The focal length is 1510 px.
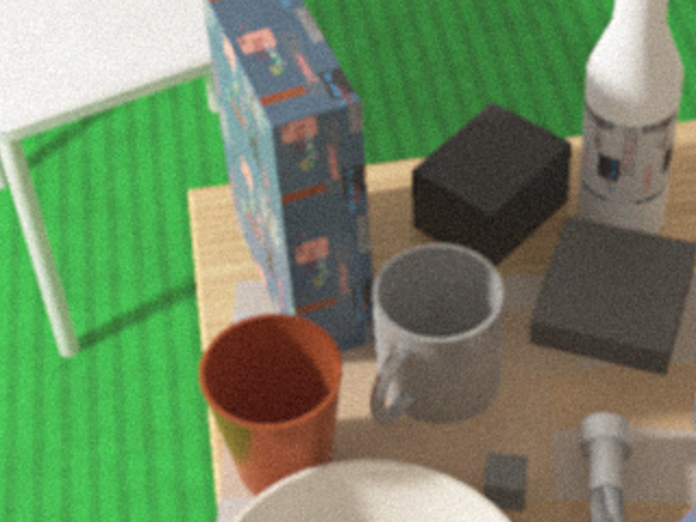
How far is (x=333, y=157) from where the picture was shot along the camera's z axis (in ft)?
2.987

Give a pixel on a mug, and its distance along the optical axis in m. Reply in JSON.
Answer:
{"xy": [436, 307], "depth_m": 1.040}

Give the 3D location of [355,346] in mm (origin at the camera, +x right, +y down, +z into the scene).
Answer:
(4, 58, 1049)

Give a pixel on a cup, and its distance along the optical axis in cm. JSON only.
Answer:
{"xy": [272, 388], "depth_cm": 98.4}

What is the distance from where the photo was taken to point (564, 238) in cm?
107.4

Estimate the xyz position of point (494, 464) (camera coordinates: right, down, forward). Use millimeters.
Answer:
(88, 124, 956)

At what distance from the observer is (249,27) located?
935 millimetres

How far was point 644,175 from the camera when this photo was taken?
1.052 m

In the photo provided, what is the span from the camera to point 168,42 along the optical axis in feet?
6.227

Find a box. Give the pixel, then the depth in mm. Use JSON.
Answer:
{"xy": [492, 183], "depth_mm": 1064}

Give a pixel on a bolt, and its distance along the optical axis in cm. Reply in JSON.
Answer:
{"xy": [607, 483], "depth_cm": 94.3}

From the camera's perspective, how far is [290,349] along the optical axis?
960 millimetres

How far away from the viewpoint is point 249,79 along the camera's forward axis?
903mm

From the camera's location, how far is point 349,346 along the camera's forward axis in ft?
3.433
